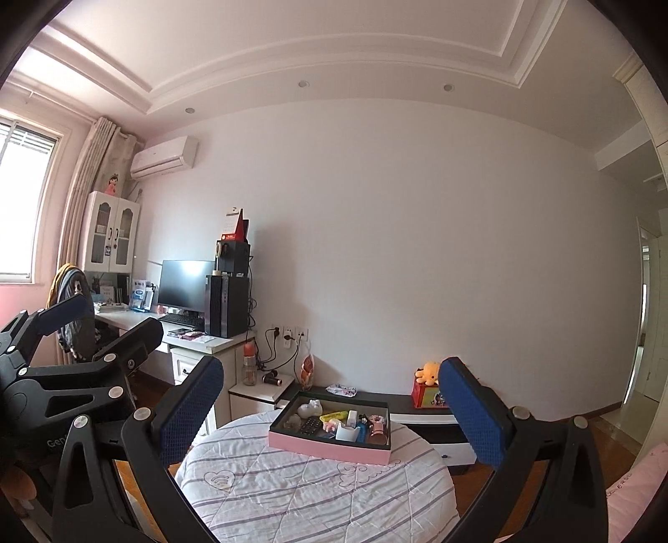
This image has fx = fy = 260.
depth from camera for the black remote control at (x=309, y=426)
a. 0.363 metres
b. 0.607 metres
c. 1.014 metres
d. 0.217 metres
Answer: b
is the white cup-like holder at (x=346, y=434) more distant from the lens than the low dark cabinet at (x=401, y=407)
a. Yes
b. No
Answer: b
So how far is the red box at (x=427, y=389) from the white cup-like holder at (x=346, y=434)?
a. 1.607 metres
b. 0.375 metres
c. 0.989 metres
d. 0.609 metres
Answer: c
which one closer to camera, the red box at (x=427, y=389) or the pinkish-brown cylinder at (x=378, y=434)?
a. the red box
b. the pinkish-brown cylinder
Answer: b
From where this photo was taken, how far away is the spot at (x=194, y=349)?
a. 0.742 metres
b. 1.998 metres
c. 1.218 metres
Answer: c
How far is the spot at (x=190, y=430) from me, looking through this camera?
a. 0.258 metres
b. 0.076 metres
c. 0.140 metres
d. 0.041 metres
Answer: b
